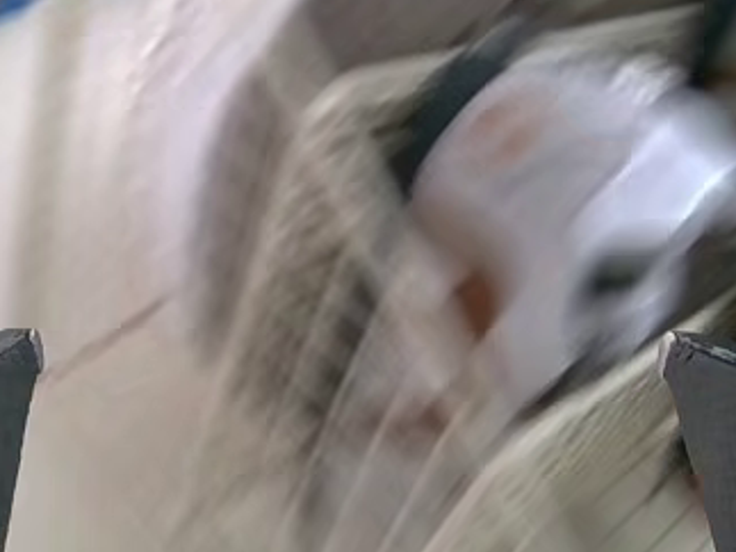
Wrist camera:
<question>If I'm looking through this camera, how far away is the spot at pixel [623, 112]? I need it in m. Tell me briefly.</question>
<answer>It's 0.195 m away.</answer>
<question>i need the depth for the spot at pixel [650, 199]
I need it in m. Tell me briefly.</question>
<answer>Close to 0.188 m.</answer>
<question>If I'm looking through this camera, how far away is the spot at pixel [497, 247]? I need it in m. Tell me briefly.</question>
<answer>The spot at pixel [497, 247] sits about 0.198 m away.</answer>
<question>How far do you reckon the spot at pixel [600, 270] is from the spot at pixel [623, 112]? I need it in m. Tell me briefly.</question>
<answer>Close to 0.033 m.</answer>
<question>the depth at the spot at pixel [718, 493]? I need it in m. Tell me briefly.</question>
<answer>The camera is 0.097 m from the spot at pixel [718, 493].</answer>
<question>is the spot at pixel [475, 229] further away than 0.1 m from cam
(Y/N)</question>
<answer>Y</answer>
